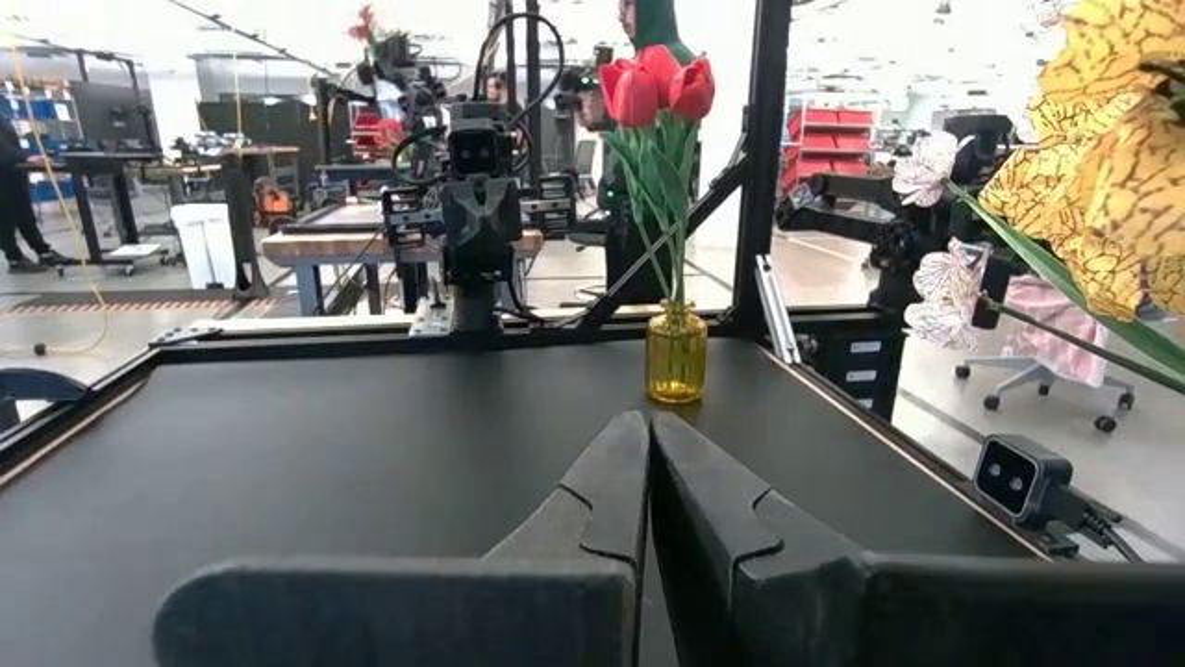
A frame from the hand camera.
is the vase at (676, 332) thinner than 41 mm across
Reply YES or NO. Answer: NO
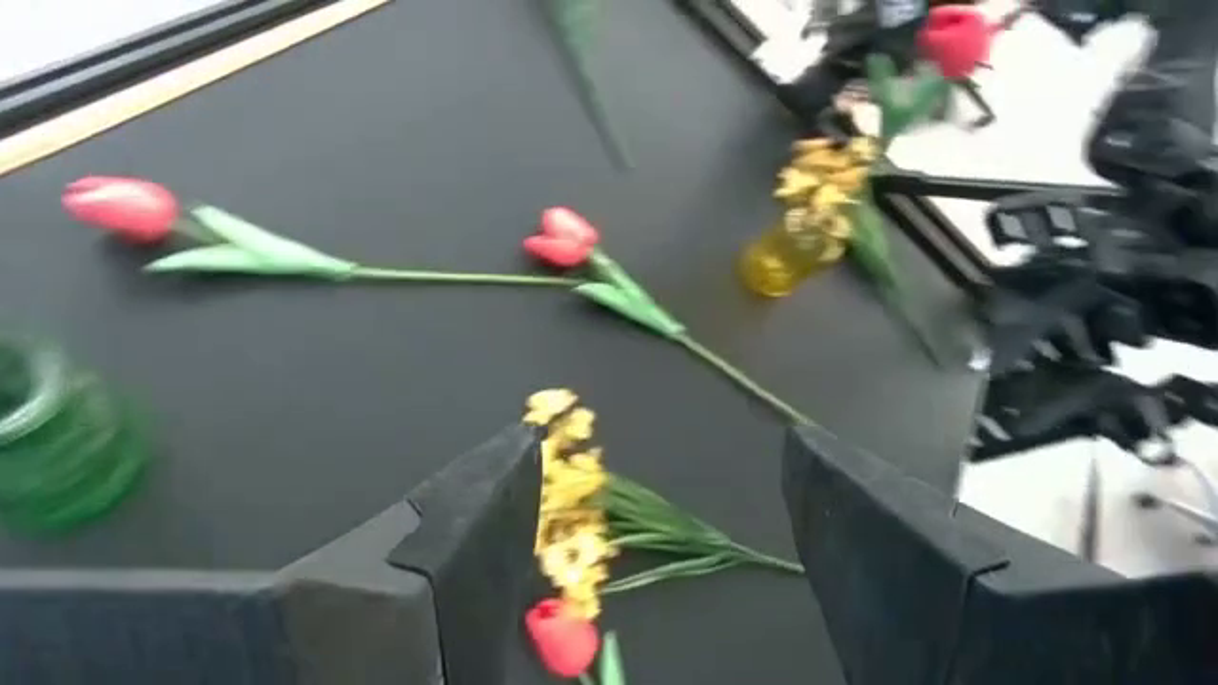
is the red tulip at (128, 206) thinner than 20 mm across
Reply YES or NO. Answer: NO
